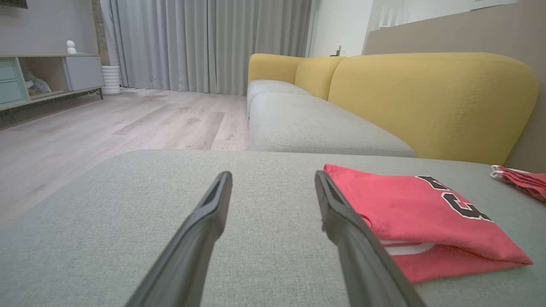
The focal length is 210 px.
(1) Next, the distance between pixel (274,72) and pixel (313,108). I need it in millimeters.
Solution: 1891 mm
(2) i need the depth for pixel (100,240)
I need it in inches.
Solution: 8.5 in
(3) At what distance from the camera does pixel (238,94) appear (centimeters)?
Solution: 362.3 cm
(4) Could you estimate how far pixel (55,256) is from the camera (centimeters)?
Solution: 19.5 cm
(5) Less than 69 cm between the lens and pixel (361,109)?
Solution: no
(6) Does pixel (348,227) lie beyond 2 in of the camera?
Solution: yes
